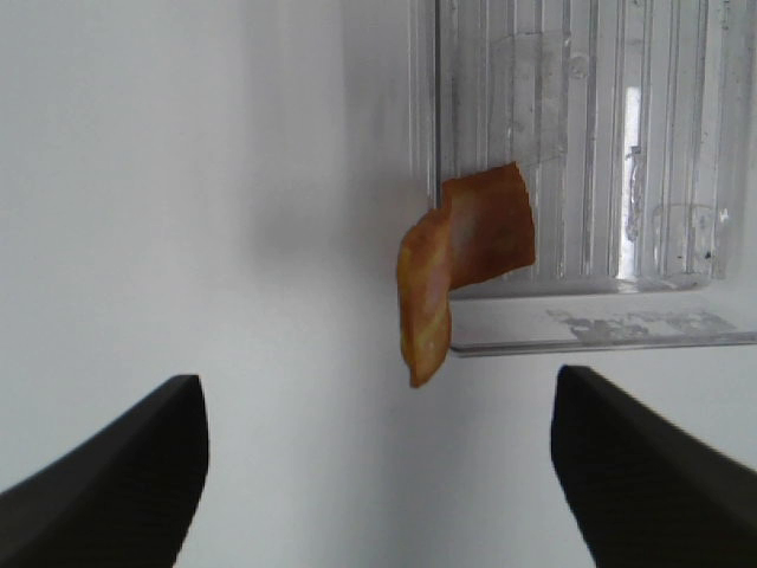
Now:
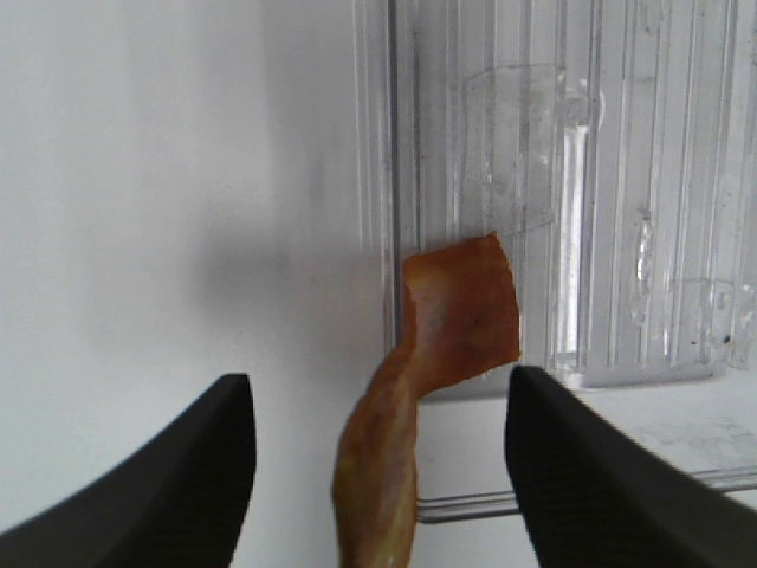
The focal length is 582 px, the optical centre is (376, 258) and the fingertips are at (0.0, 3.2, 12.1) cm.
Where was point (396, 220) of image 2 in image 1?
[438, 153]
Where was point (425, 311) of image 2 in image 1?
[460, 224]
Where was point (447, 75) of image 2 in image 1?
[478, 39]
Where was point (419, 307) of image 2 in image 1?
[455, 220]
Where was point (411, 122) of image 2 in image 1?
[450, 76]
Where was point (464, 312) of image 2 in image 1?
[490, 226]
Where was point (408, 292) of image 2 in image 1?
[447, 208]
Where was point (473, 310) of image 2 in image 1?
[497, 224]
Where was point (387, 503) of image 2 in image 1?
[430, 302]
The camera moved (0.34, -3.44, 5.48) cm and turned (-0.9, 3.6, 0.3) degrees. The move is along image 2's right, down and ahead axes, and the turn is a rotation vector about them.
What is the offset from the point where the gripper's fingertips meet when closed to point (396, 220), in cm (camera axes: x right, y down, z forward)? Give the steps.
Match in image 1: (438, 153)
Lens distortion: small
Corrected for the turn = (438, 153) rotated by (0.9, -3.6, -0.3) degrees = (401, 144)
Disparity in y = 144 - 220 = -76 px
Pixels from centre = 144 - 258 = -114 px
Depth = (focal length * move down - pixels from centre * move ahead) / disparity = (582 * (-3.44) - (-114) * 5.48) / (-76) = (-2002.08 - (-624.72)) / (-76) = -1377.36 / (-76) = 18.1 cm
Right of the camera = (x - centre x) * depth / focal length = (396 - 376) * 18.1 / 582 = 0.6 cm
Down from the camera = (y - centre y) * depth / focal length = (220 - 258) * 18.1 / 582 = -1.2 cm
From the fingertips = (right, down, depth) - fingertips = (0.6, -1.2, 18.1) - (0.0, 3.2, 12.1) = (0.6, -4.4, 6.0) cm
Between the fingers? no
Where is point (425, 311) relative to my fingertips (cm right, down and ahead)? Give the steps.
Match in image 1: (460, 224)
Lens distortion: small
Corrected for the turn = (460, 224) rotated by (0.9, -3.6, -0.3) degrees = (423, 215)
Disparity in y = 215 - 311 = -96 px
Pixels from centre = 215 - 258 = -43 px
Depth = (focal length * move down - pixels from centre * move ahead) / disparity = (582 * (-3.44) - (-43) * 5.48) / (-96) = (-2002.08 - (-235.64)) / (-96) = -1766.44 / (-96) = 18.4 cm
Right of the camera = (x - centre x) * depth / focal length = (425 - 376) * 18.4 / 582 = 1.5 cm
Down from the camera = (y - centre y) * depth / focal length = (311 - 258) * 18.4 / 582 = 1.7 cm
From the fingertips = (right, down, depth) - fingertips = (1.5, 1.7, 18.4) - (0.0, 3.2, 12.1) = (1.5, -1.5, 6.3) cm
Between the fingers? no
